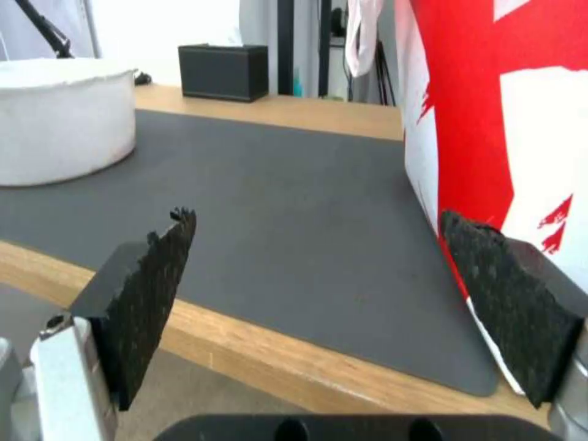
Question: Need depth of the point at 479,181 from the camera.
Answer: Approximately 17.6 cm.

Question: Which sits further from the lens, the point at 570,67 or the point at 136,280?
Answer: It's the point at 570,67.

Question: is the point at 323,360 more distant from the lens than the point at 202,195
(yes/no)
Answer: No

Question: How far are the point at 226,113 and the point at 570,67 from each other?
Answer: Roughly 61.1 cm in a straight line.

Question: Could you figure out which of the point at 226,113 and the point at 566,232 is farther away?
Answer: The point at 226,113 is farther.

